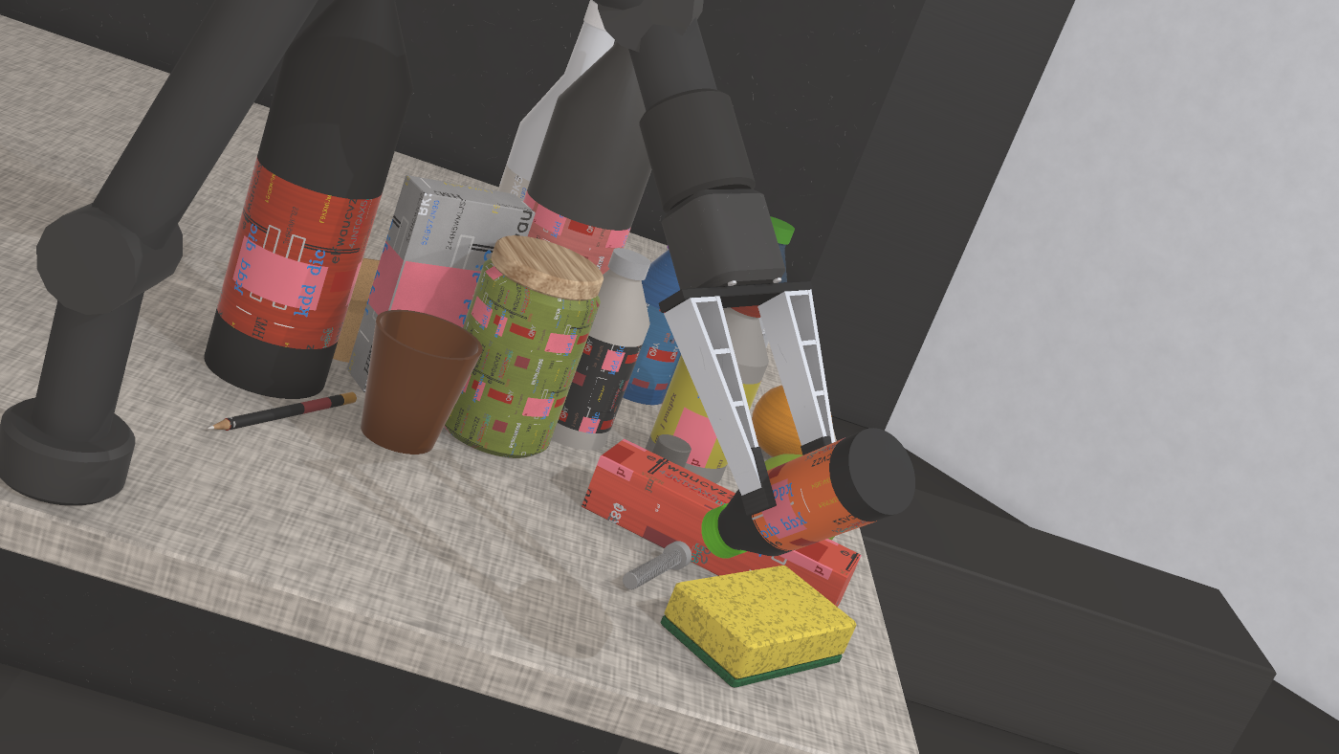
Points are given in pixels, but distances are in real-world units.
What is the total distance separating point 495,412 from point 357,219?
0.555 feet

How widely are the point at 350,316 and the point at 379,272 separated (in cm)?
5.1

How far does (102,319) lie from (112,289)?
2.8 centimetres

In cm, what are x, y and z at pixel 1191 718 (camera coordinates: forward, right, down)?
(278.3, 95.1, 62.1)

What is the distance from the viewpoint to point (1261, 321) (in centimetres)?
342.9

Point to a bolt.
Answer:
[659, 565]

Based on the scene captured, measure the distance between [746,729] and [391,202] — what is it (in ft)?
2.804

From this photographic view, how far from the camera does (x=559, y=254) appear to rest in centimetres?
112.3

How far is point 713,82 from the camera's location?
2.883 ft

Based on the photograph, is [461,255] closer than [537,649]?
No

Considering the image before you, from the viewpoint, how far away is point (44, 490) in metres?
0.853

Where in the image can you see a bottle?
(818, 498)

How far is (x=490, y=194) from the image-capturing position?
44.87 inches

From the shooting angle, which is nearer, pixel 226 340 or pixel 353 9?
pixel 353 9

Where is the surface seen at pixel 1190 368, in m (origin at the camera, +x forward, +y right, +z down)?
(3.535, 1.205, -0.019)

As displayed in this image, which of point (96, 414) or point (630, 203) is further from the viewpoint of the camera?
point (630, 203)

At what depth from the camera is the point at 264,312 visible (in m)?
1.054

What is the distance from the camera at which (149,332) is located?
1105 mm

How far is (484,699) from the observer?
202.8 cm
